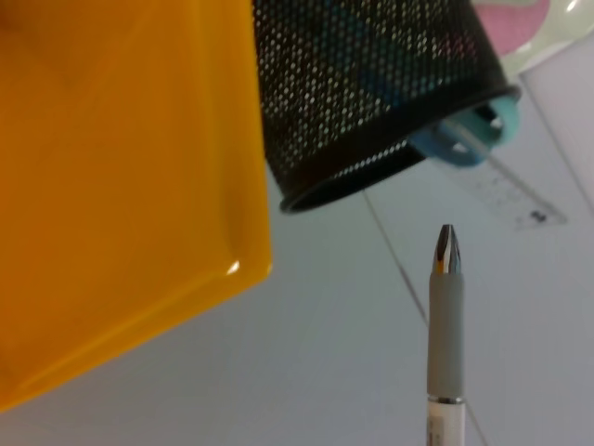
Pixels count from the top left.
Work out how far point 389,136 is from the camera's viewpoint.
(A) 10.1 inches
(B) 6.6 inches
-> B
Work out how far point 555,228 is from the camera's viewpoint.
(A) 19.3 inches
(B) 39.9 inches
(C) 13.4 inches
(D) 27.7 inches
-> D
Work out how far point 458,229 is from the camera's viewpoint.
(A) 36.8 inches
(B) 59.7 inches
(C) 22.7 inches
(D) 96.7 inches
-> C
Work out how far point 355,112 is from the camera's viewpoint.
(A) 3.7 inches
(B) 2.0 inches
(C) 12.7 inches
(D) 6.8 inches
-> D
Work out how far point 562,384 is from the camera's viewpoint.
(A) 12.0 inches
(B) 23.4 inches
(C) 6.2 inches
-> B
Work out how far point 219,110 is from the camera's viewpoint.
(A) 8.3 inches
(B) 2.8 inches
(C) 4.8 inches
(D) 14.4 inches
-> C
